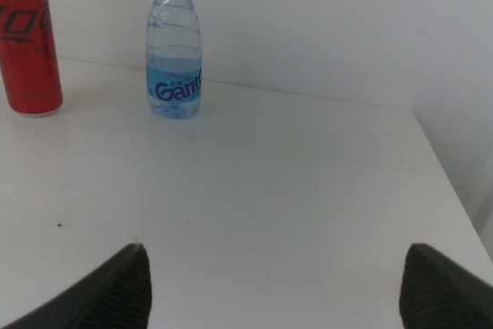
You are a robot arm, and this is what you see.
Give the along-axis distance from the fingertip plane to the can at (x=26, y=59). Report lengths in millimetres. No need to be exact. Number only.
Answer: 341
to point at the can at (x=26, y=59) how must the gripper move in left right and up down
Report lengths in millimetres. No need to be exact. Number only. Count right and up as positive.
Answer: (-246, 23)
